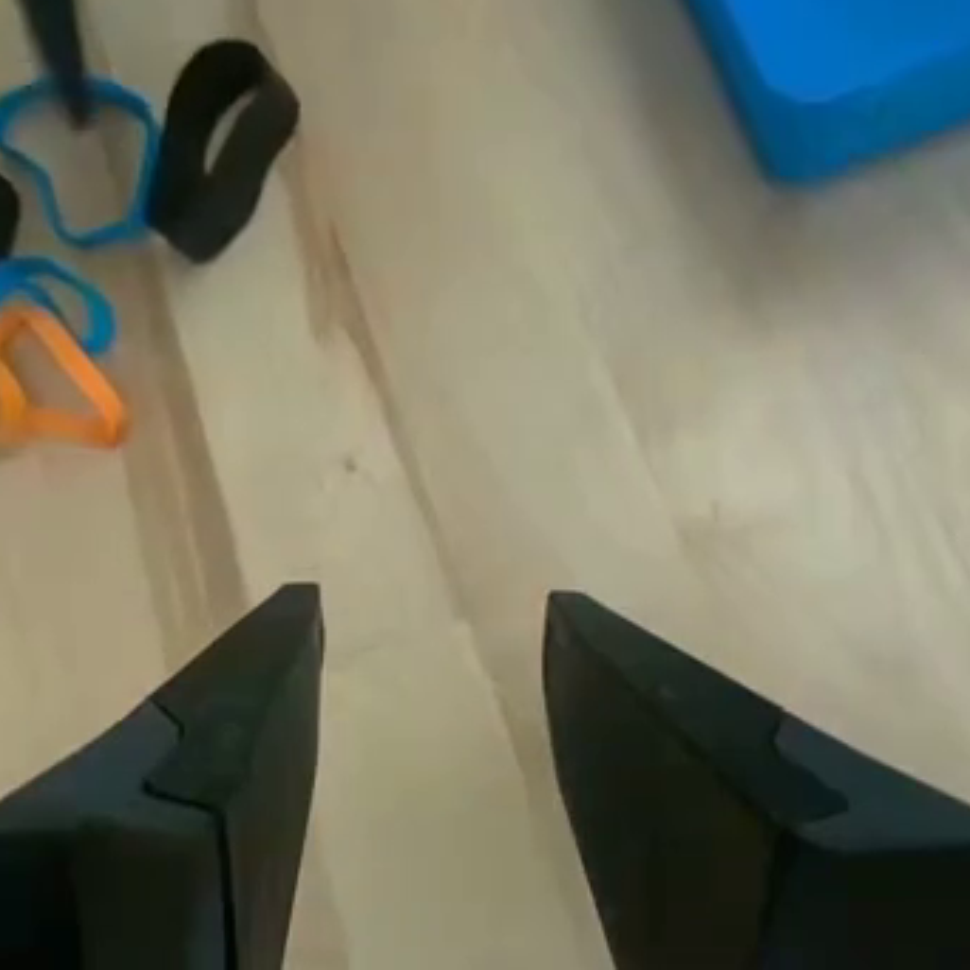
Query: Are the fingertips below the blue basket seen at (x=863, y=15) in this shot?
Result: Yes.
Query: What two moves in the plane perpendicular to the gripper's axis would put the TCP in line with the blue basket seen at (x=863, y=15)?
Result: 4.0 in to the right, then 3.1 in up.
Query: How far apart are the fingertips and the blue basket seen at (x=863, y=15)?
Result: Approximately 7.0 in.
